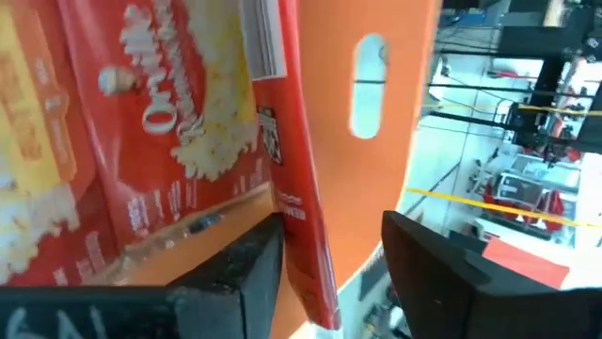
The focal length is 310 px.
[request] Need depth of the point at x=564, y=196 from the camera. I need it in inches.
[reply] ~165.5 inches.
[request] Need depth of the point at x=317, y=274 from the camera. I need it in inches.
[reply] ~4.0 inches.
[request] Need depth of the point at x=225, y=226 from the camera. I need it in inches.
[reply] ~7.0 inches.
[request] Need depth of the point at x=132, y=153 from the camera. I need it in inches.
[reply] ~5.1 inches.
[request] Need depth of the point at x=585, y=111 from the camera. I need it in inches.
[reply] ~73.1 inches.
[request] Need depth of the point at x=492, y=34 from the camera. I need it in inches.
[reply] ~86.0 inches.
